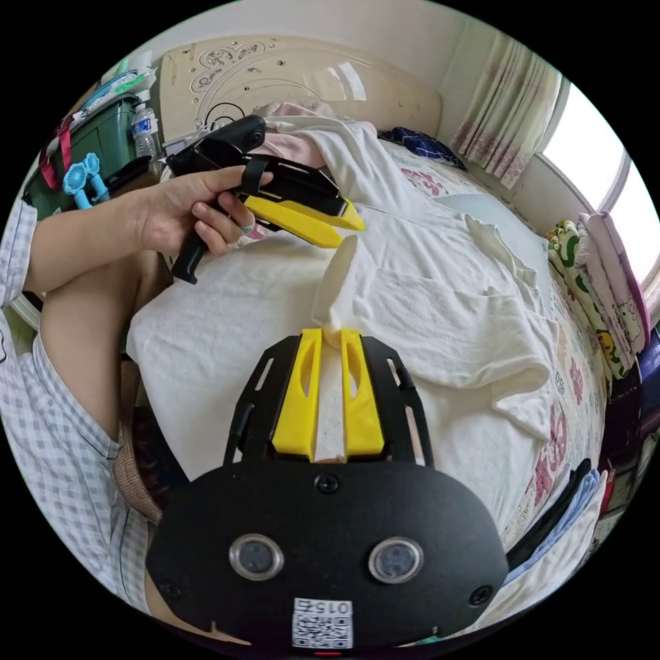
The extra depth of the spot at pixel x=467, y=199 over the spot at pixel x=463, y=465 is 55.3 cm.
From the look of it, the spot at pixel x=371, y=208 is 44.8 cm from the camera.
As for the spot at pixel x=375, y=191 and the spot at pixel x=468, y=456, the farther away is the spot at pixel x=375, y=191.
The distance between the lens and the spot at pixel x=390, y=199 is 47.9 cm.
From the viewpoint of this photo, the spot at pixel x=247, y=320 is 28.5 cm away.
